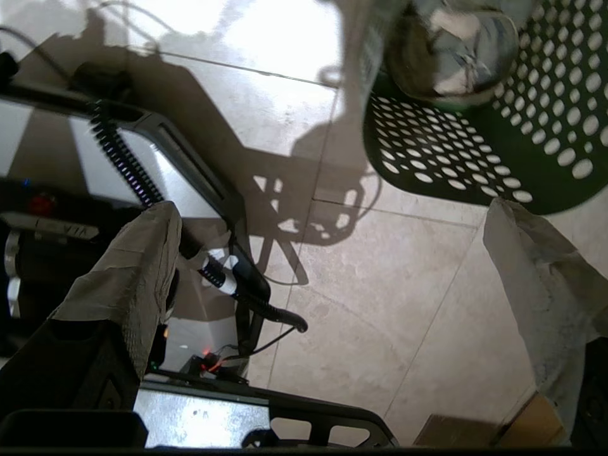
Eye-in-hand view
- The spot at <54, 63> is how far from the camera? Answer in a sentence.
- The camera sees the spot at <54, 63> at a depth of 64.0 cm.
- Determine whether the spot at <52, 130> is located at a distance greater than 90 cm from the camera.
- No
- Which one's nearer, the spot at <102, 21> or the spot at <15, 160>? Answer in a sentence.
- Comparing the spot at <102, 21> and the spot at <15, 160>, the smaller distance from the camera belongs to the spot at <15, 160>.
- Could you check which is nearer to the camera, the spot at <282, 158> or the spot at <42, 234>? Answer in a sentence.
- Of the spot at <282, 158> and the spot at <42, 234>, the camera is closer to the spot at <42, 234>.
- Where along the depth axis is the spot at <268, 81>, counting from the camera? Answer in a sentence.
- The z-distance from the camera to the spot at <268, 81> is 65.8 cm.
